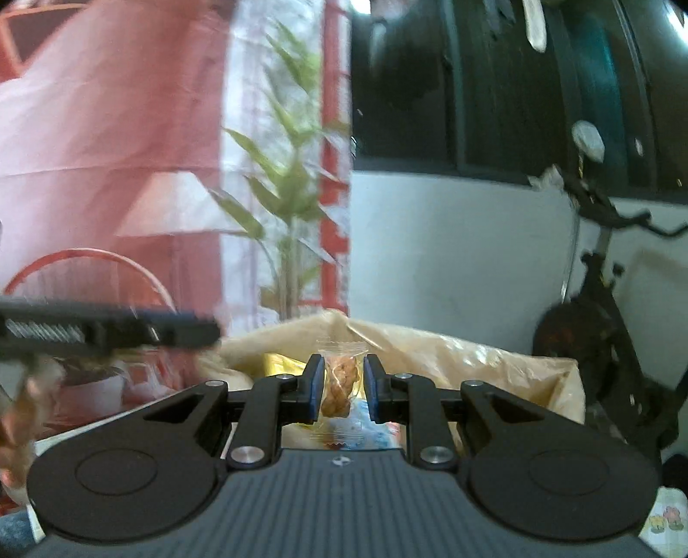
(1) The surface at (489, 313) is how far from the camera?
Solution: 1.30m
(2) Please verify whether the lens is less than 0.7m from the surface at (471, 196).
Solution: no
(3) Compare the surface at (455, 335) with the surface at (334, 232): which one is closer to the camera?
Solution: the surface at (334, 232)
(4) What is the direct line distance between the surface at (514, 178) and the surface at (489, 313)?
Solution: 0.63m
